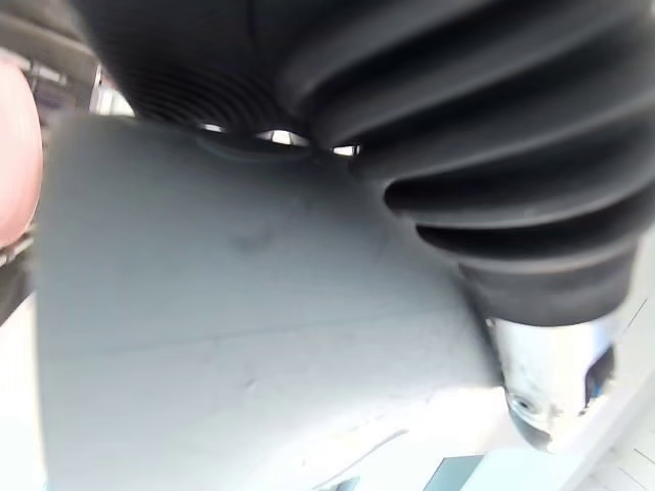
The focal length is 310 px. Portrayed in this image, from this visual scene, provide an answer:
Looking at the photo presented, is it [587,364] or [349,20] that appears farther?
[587,364]

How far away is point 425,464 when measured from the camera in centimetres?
8.6

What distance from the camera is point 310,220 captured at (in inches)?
2.81

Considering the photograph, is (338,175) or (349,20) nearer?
(349,20)

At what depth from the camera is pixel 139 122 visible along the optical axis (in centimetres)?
6.5

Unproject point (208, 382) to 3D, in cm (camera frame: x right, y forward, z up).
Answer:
(-2.6, 6.3, -2.6)

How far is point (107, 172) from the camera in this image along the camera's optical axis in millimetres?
61

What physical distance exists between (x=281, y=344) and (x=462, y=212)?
0.046 meters

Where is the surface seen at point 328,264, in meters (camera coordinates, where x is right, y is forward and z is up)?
(-0.002, 0.072, -0.002)

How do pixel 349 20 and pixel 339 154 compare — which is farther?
pixel 339 154

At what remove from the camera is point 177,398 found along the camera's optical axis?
60mm

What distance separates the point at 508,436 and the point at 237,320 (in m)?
0.088

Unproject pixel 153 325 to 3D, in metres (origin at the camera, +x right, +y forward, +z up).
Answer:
(-0.035, 0.060, -0.014)

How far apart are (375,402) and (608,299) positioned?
0.188 feet

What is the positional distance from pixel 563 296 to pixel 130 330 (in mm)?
88

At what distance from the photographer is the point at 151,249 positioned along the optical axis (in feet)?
0.203

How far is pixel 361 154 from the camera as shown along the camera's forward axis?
0.215 ft

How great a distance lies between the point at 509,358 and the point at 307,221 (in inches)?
2.54

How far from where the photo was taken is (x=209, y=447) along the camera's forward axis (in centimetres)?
6.2

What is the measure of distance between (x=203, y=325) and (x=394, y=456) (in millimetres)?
59

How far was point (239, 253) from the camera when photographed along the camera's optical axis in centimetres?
6.7
